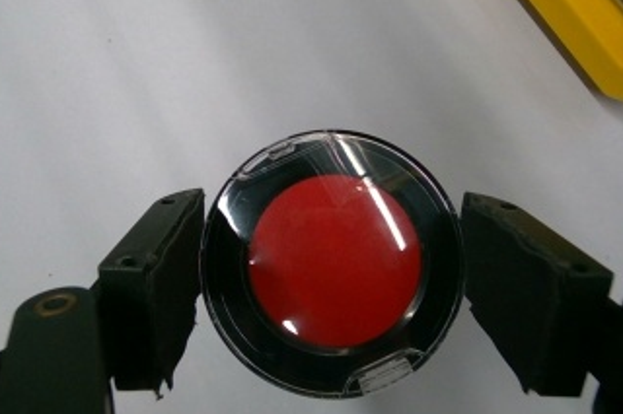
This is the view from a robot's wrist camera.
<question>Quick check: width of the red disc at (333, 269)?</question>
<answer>~33 millimetres</answer>
